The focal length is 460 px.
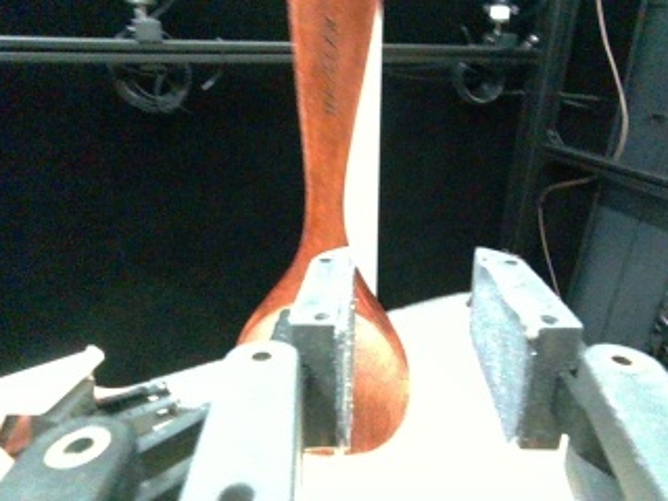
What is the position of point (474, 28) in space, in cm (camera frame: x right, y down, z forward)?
(33.8, -53.4, 106.0)

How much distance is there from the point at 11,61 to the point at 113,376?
677 millimetres

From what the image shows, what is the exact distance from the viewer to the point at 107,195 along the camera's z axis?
3.061ft

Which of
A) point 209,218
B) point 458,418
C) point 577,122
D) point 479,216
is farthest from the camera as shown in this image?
point 479,216

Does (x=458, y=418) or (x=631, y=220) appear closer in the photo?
(x=458, y=418)

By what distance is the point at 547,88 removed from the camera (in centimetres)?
109.6

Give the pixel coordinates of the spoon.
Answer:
(328, 188)

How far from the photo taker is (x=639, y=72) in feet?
3.240

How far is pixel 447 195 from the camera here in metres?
1.209

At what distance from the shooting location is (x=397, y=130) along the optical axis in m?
1.083

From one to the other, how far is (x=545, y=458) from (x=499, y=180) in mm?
945

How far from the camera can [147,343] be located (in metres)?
1.083

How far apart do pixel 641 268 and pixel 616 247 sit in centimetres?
7.8

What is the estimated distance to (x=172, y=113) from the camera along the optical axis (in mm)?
913

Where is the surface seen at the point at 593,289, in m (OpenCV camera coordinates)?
(0.715, 0.106, 1.193)

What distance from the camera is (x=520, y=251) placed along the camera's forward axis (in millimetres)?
1278

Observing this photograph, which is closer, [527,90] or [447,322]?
[447,322]

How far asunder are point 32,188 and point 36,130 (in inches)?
4.32
